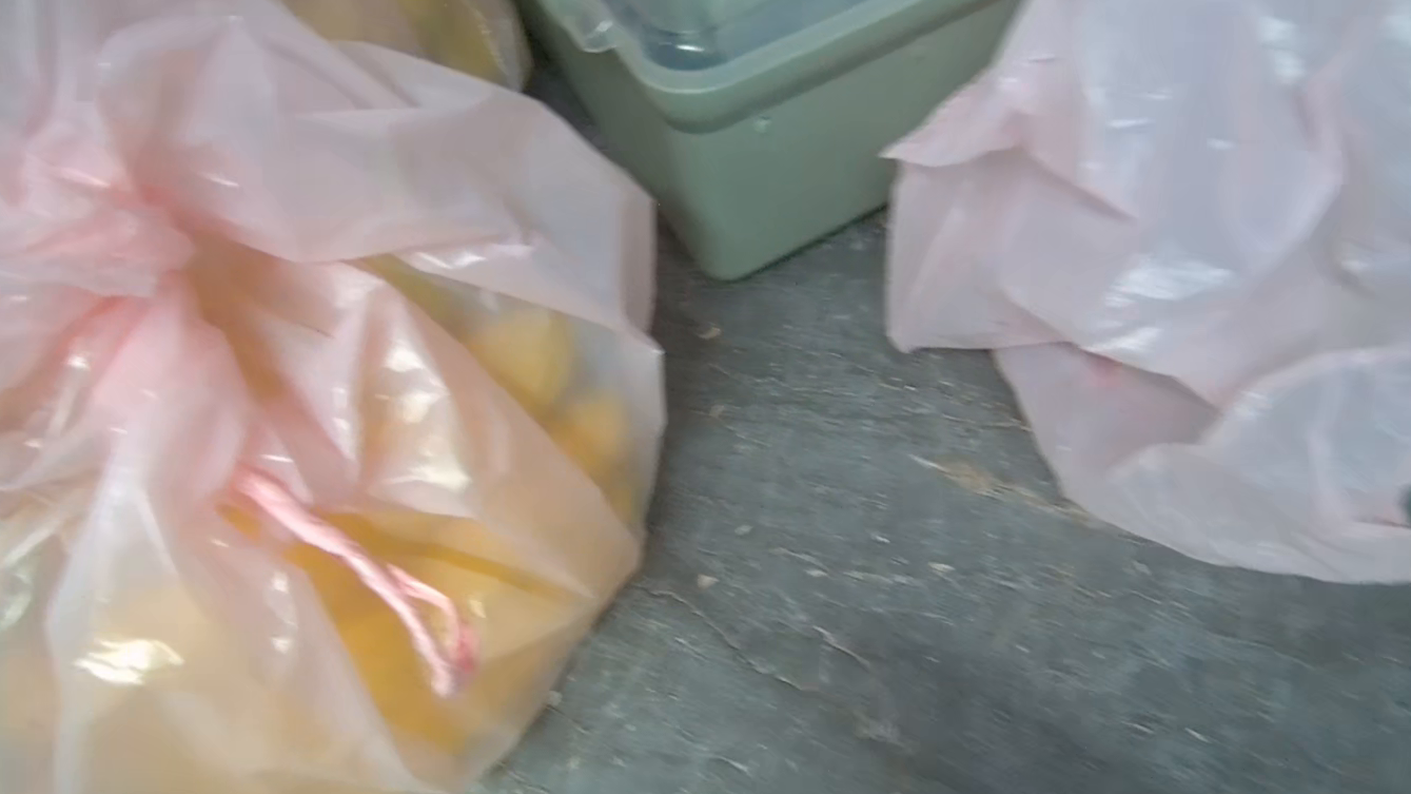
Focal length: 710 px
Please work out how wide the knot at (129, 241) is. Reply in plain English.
Around 1.6 centimetres, I'd say.
